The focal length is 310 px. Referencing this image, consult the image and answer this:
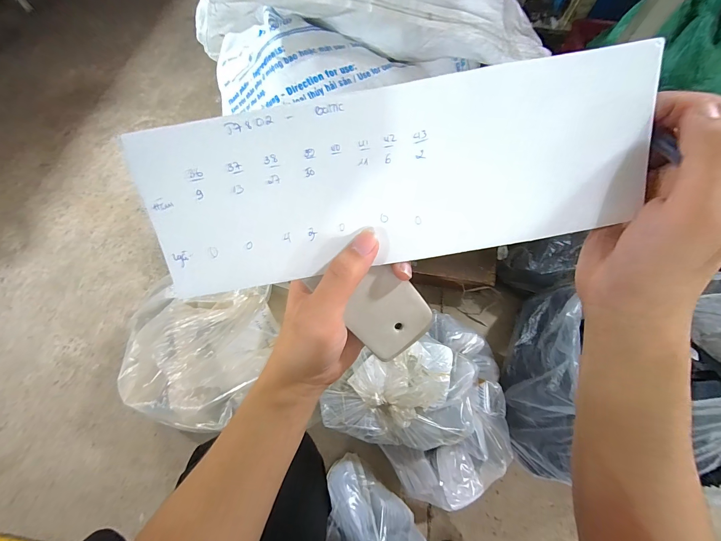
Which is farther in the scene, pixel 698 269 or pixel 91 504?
pixel 91 504

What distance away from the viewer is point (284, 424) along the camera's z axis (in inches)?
8.65

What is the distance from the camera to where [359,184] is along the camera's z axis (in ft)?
0.611

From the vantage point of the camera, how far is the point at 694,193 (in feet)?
0.499

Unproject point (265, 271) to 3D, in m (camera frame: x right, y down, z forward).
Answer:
(-0.059, 0.000, 0.193)

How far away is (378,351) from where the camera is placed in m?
0.219

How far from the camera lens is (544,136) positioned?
181 mm

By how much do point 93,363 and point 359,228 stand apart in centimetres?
83.2

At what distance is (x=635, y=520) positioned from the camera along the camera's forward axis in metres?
0.221

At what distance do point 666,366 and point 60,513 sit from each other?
95.5cm

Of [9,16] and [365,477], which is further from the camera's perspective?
[9,16]

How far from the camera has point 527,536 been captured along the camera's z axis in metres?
0.599

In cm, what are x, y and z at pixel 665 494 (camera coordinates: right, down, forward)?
(20.6, 15.1, 20.9)

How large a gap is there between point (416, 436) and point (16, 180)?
127.0 cm

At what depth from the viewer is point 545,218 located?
191 mm

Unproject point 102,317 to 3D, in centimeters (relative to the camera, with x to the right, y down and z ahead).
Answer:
(-61.8, 11.2, 74.4)

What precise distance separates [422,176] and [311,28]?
0.461m

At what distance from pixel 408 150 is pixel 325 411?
0.447 meters

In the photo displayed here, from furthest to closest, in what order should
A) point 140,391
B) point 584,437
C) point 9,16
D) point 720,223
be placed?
point 9,16 > point 140,391 > point 584,437 > point 720,223

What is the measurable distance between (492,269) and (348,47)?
51.4 centimetres

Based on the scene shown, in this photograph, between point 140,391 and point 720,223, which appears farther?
point 140,391

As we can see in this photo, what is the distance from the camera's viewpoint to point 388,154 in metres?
0.181

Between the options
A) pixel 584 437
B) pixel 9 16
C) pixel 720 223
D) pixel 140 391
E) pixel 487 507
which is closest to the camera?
pixel 720 223
